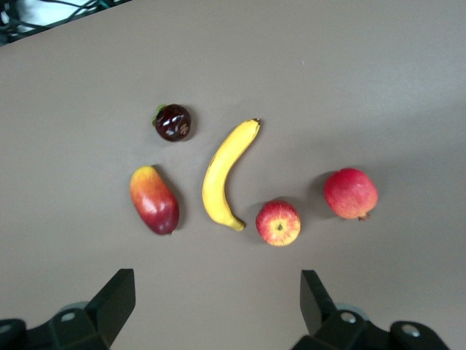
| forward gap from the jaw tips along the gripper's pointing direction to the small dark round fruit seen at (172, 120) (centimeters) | 29.2 |
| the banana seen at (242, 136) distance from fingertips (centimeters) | 31.8 |
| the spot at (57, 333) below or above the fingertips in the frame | below |
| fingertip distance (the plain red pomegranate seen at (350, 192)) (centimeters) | 30.8 |
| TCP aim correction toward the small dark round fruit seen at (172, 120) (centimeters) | left by 9.0, up by 12.8 |
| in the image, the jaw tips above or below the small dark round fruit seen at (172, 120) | below |
